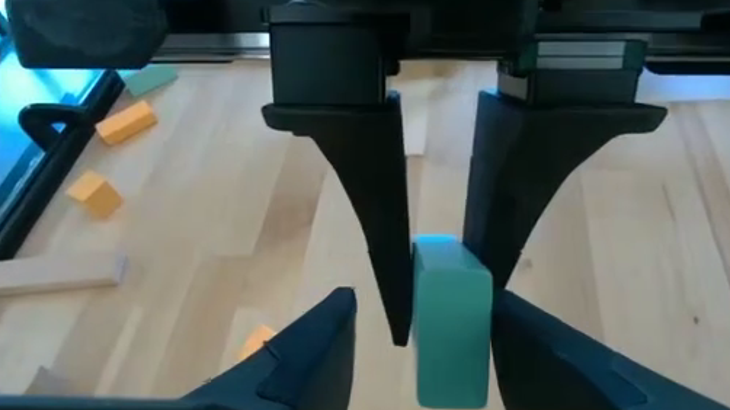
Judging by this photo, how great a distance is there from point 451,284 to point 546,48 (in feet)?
0.191

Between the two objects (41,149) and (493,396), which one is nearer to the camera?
(493,396)

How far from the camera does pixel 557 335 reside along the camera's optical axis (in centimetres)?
7.9

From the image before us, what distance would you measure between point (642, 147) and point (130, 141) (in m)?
0.538

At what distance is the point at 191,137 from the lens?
0.537 m

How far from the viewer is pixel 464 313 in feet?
0.354

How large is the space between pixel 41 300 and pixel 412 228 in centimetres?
33.6

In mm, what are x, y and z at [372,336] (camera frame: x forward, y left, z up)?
(355, -6, -101)

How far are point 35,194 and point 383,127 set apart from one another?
502mm

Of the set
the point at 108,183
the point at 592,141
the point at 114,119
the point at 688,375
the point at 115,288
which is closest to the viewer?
the point at 592,141

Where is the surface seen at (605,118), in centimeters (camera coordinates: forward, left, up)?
(11.3, -5.8, 2.1)

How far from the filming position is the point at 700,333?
1.047 feet

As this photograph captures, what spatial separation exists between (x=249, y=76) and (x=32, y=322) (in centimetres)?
35.4

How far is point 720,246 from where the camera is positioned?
359 mm

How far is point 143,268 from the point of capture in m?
0.427

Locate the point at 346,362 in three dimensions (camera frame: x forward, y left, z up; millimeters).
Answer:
(91, 4, -31)

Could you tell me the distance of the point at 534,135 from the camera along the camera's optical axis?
0.117 metres

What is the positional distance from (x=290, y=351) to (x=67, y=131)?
58.0 cm

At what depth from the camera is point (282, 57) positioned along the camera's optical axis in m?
0.115

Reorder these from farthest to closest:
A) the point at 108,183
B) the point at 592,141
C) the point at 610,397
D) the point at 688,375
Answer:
the point at 108,183, the point at 688,375, the point at 592,141, the point at 610,397

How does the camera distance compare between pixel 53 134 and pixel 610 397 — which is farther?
pixel 53 134

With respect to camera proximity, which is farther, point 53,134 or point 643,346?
point 53,134

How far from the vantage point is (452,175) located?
44.8 cm
